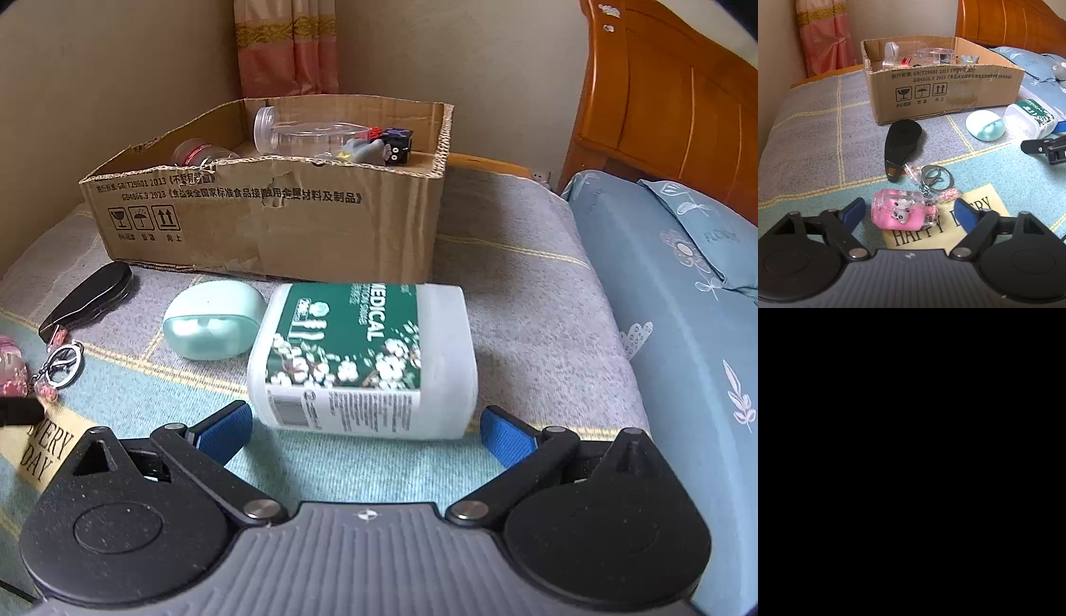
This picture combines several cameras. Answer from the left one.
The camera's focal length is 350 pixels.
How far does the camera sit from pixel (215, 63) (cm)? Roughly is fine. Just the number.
58
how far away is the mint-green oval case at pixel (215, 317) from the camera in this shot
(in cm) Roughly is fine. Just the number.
16
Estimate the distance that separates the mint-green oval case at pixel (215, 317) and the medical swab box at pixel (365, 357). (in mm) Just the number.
86
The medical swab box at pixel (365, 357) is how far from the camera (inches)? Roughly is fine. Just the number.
5
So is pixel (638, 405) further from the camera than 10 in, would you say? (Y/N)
N
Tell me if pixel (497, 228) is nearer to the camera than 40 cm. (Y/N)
Y
